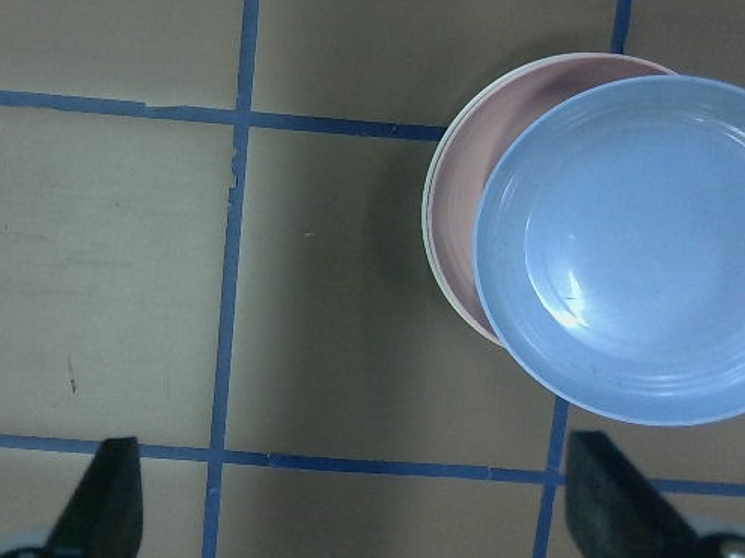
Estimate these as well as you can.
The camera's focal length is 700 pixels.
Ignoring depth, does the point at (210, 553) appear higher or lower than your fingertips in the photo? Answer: Lower
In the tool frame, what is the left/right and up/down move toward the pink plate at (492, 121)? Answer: Right: 113 mm / up: 75 mm
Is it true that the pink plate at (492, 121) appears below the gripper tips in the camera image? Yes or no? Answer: No
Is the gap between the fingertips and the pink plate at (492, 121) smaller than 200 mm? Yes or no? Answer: No
